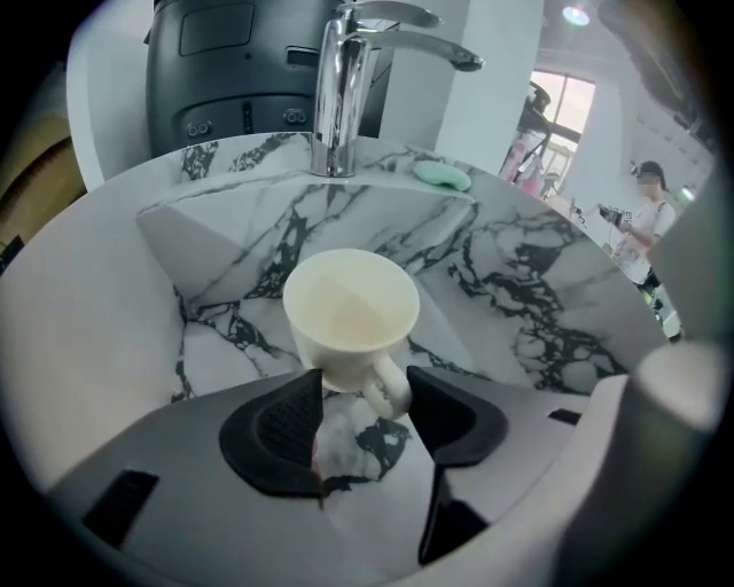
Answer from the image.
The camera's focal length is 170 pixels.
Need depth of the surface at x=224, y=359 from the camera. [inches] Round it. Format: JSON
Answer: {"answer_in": 6}
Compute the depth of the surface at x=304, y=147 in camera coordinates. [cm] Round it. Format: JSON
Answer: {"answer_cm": 16}
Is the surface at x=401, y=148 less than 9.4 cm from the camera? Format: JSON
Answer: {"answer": false}
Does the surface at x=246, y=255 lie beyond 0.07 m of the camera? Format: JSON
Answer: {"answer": true}
